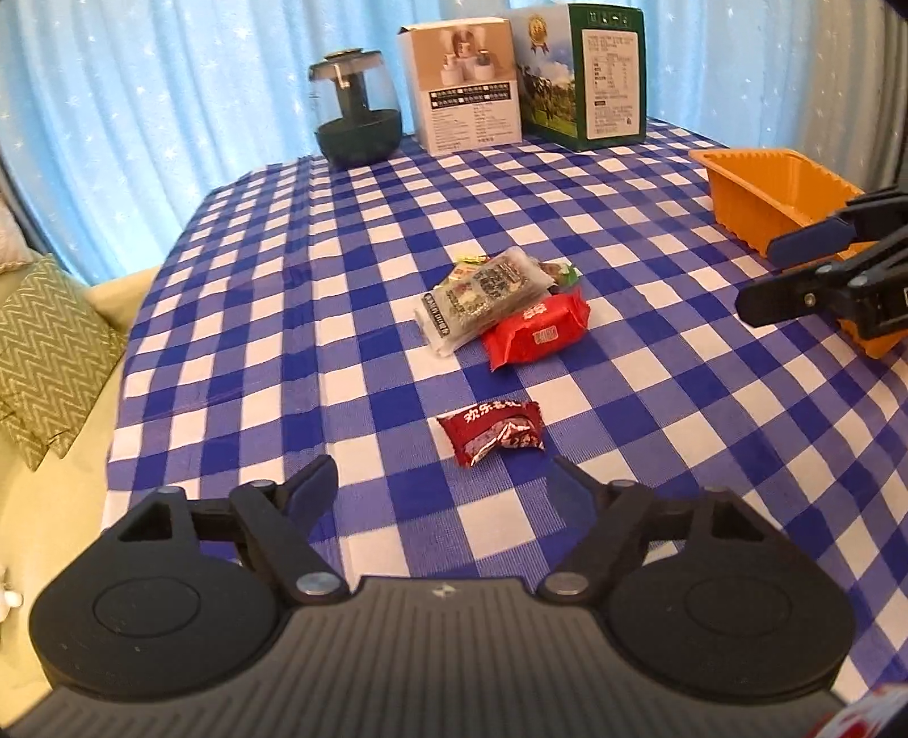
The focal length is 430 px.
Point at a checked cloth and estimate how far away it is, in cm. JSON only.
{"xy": [278, 347], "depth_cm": 28.5}
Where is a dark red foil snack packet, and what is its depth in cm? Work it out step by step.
Pixel: (509, 424)
Endpoints: (451, 440), (541, 418)
Apparent size = sqrt((541 - 451)^2 + (440 - 418)^2) = 93 px
Physical size: about 4.7 cm
Depth = focal length * physical size / apparent size = 430 * 4.7 / 93 = 21.7 cm
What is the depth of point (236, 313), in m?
0.323
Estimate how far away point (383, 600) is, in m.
0.057
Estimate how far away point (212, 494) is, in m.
0.204
